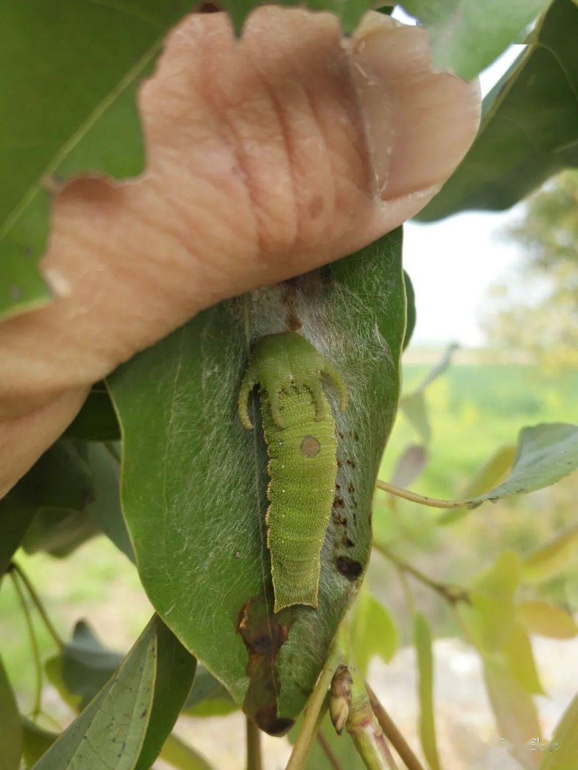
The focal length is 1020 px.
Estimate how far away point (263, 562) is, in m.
0.10
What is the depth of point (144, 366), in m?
0.09
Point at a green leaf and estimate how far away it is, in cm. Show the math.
Position in the image: (232, 480)
Edges: (216, 673), (297, 280)
Span in pixels = sqrt((297 - 216)^2 + (673 - 280)^2) = 401 px
Real span: about 3.7 cm
Distance from the camera = focal length * real span / span in pixels = 1020 * 3.7 / 401 = 9.4 cm
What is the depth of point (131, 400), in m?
0.09
